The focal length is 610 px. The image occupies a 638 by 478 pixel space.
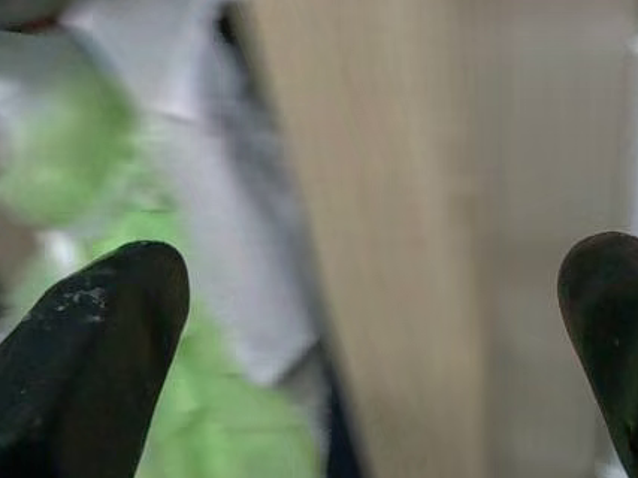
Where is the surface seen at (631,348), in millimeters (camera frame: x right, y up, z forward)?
(40, -14, 78)

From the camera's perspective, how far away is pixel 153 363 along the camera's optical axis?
0.278 ft

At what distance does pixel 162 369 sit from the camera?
90 mm

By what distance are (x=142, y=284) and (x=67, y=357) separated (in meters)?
0.019

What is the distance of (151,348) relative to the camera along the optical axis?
0.084 metres

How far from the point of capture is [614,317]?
3.21 inches

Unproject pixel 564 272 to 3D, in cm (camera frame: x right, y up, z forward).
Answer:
(4.1, -0.6, 10.1)

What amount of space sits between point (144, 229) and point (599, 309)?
0.562m

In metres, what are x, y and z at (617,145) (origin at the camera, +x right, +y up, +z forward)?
(0.161, 0.050, 0.324)

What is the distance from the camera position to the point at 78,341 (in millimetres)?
66

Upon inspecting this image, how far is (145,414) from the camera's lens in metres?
0.083

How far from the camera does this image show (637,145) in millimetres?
351

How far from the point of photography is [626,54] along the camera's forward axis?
303mm

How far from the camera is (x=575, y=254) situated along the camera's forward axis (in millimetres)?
99
